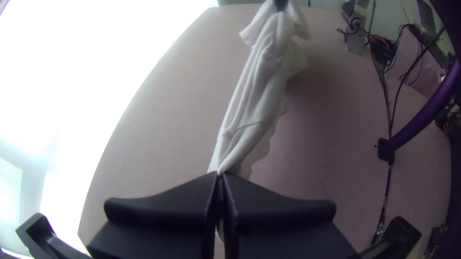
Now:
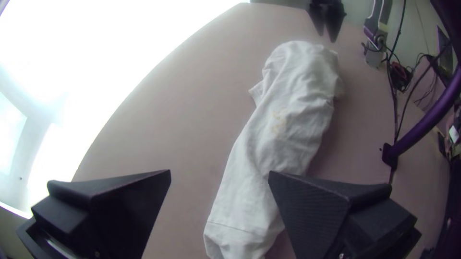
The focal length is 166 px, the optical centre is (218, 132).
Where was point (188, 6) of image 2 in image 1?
[154, 22]
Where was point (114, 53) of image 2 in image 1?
[90, 89]
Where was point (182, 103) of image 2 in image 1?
[166, 133]
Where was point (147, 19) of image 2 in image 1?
[115, 46]
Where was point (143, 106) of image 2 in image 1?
[129, 140]
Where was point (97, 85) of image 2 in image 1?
[80, 125]
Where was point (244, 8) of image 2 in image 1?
[214, 12]
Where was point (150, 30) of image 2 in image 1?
[120, 56]
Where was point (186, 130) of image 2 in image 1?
[176, 162]
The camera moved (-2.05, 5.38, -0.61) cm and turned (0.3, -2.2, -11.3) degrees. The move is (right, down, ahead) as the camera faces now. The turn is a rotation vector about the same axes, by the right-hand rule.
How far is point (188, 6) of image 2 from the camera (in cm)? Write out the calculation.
In image 1: (154, 22)
Lens distortion: too large to triangulate
Estimated depth ~ 61.5 cm
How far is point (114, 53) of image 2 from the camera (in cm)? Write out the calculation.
In image 1: (90, 89)
Lens distortion: too large to triangulate
Estimated depth ~ 48.5 cm
